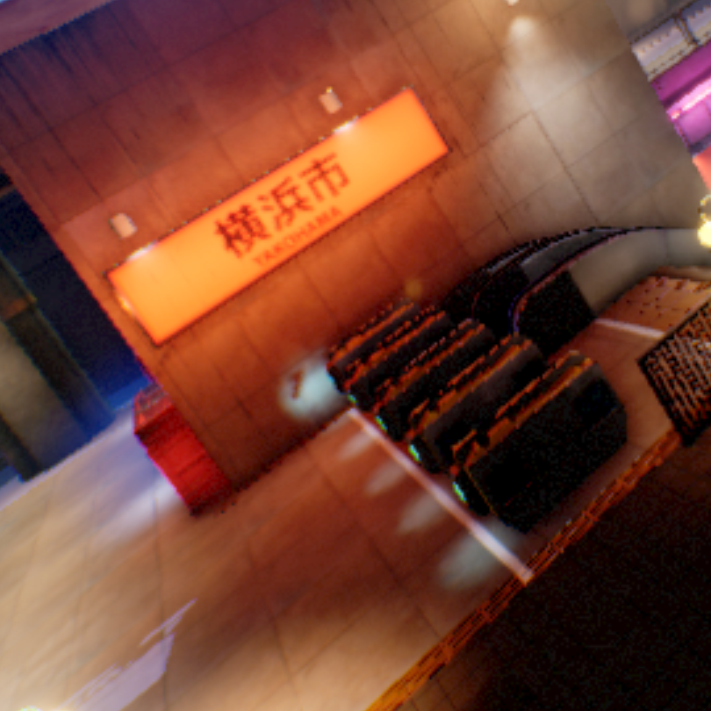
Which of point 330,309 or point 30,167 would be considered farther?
point 330,309

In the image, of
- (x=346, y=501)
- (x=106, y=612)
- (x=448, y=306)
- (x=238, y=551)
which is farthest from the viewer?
(x=448, y=306)

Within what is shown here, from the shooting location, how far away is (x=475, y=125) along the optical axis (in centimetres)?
1727

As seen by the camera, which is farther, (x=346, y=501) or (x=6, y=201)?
(x=6, y=201)

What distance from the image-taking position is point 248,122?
16257 millimetres

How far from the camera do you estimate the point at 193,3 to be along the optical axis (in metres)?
15.7

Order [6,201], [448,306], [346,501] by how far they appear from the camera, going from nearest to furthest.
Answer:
[346,501] → [448,306] → [6,201]

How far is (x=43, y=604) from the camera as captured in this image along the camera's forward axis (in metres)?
18.6

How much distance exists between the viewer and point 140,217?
1616 centimetres

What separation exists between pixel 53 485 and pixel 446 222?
15372mm

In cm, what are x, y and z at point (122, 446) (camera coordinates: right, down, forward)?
(-631, 224, 2652)

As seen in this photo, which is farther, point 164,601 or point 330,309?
point 330,309

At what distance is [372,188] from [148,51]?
487cm

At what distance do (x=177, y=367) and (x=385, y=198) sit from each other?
4994mm

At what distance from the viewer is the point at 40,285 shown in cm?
3973

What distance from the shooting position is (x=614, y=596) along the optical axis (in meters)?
8.30

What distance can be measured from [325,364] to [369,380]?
2.46m

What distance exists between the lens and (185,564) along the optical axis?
51.9ft

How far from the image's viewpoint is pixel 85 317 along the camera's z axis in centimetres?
4036

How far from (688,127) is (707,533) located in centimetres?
1831

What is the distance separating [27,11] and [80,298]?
1273 inches

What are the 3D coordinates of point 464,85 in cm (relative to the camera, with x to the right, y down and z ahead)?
(227, -569, 1708)

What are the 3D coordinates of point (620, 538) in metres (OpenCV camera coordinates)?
(2.75, 1.84, 8.91)
